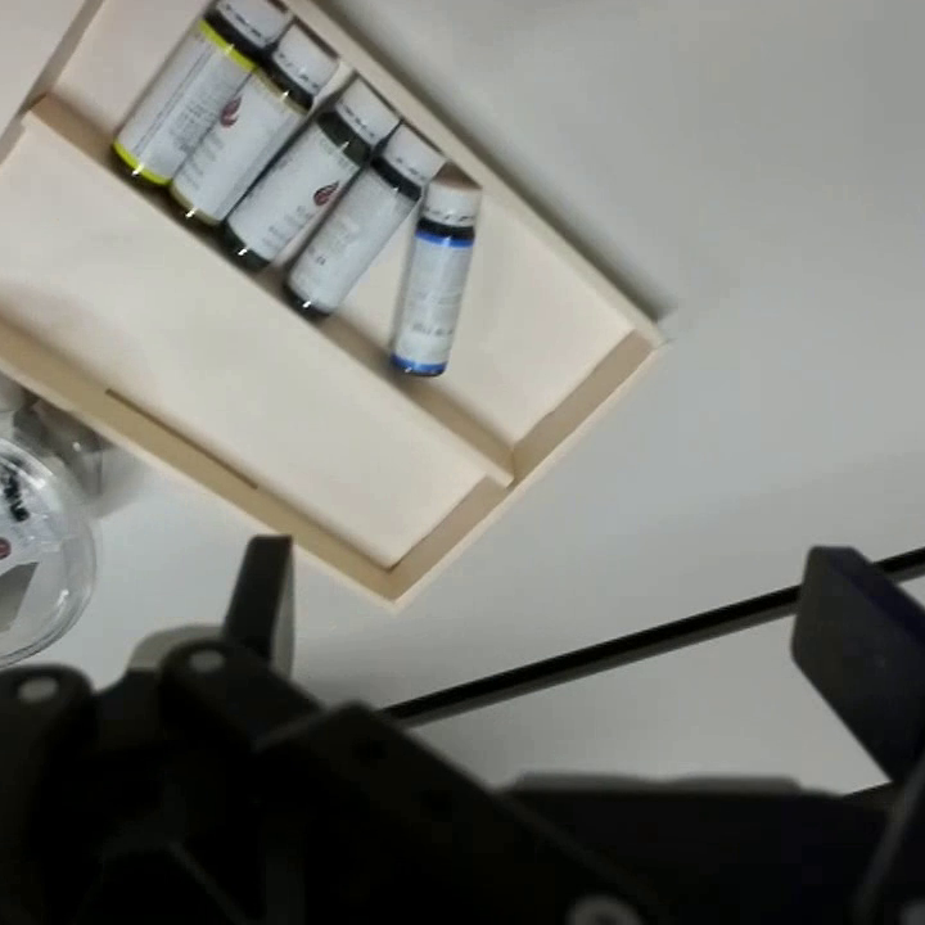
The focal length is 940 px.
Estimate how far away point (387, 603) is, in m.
0.451
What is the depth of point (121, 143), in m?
0.342
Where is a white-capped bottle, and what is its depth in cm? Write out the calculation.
Position in the image: (219, 53)
Opposite edges: (167, 62), (225, 105)
Span in pixels = √((225 - 167)² + (105 - 62)²) = 72 px
True span ≈ 2.4 cm
Distance from the camera = focal length · true span / span in pixels = 940 · 2.4 / 72 = 31.3 cm
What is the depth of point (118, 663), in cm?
48.9
